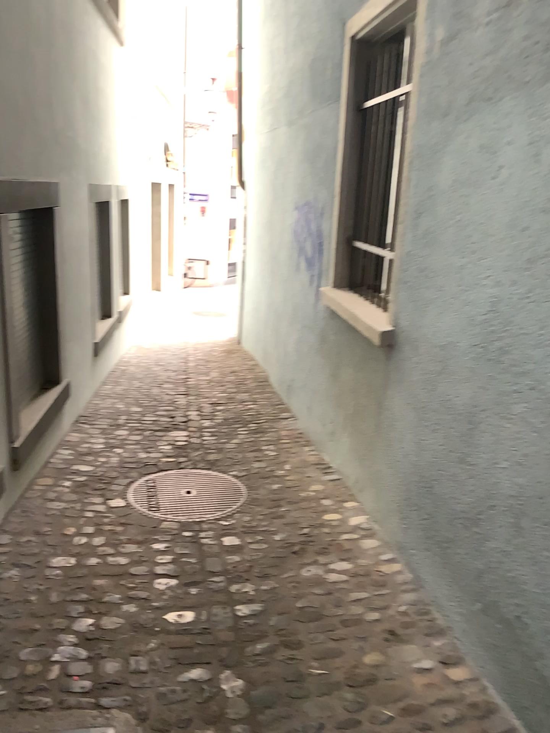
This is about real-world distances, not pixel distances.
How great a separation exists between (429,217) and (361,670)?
1.80m

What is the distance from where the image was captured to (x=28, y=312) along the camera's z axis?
3.71 m

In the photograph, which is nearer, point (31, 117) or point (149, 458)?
point (31, 117)

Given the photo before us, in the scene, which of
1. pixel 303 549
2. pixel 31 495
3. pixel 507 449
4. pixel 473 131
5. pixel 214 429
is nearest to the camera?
pixel 507 449

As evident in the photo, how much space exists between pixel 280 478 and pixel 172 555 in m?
1.10

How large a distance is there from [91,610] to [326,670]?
0.94 metres

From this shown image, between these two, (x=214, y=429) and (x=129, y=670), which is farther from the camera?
(x=214, y=429)

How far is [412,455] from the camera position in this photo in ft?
9.01

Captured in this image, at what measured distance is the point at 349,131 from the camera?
13.3 feet

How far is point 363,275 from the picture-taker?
13.1ft

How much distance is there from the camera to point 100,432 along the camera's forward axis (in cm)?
440

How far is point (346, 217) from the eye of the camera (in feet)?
13.6

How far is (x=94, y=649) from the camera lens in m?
2.17

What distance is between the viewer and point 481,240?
215 centimetres

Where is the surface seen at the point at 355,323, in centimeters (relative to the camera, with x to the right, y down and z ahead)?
(42, -18, 318)

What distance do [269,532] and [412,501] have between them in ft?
2.57

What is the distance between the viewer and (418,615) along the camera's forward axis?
2396 mm

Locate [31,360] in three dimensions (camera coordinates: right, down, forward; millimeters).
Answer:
(-1502, 14, 3781)

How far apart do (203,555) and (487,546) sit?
1.34 meters

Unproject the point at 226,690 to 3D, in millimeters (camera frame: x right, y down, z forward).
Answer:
(-158, 1099, 2021)

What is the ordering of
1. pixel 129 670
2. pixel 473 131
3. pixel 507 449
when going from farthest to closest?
pixel 473 131, pixel 129 670, pixel 507 449

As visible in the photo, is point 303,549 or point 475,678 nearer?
point 475,678

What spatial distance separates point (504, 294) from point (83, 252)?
3252mm
